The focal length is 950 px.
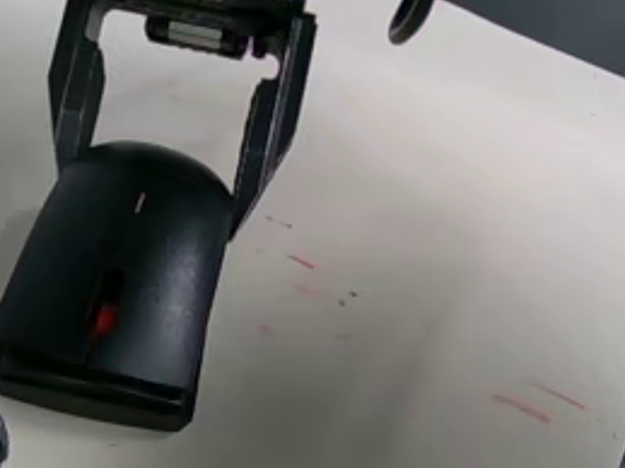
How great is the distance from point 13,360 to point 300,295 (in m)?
0.12

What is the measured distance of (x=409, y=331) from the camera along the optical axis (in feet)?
1.14

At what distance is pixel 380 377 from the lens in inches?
12.50

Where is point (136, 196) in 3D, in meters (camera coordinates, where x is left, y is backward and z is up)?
(0.053, -0.288, 0.012)

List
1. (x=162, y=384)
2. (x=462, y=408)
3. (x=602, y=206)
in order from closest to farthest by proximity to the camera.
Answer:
(x=162, y=384) → (x=462, y=408) → (x=602, y=206)

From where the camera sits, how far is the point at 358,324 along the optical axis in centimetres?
34.2

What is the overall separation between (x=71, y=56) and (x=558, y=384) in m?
0.21

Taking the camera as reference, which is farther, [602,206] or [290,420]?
[602,206]

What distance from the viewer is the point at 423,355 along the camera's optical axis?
13.23 inches

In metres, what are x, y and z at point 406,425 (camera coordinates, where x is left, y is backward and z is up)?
(-0.031, -0.298, -0.061)

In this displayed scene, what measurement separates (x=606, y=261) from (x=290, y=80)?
209 mm

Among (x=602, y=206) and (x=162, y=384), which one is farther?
(x=602, y=206)

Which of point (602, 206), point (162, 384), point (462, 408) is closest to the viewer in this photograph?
point (162, 384)

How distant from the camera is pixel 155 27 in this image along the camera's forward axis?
33.5cm

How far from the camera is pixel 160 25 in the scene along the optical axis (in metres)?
0.33

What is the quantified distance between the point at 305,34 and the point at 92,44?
0.235ft

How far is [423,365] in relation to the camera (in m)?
0.33

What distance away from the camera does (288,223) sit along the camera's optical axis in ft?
1.29

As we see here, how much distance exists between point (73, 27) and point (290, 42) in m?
0.07

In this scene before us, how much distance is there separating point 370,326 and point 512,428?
0.06 m

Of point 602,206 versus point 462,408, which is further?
point 602,206

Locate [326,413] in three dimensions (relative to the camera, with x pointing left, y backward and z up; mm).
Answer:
(-5, -290, -56)

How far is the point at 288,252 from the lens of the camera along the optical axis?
0.37 meters
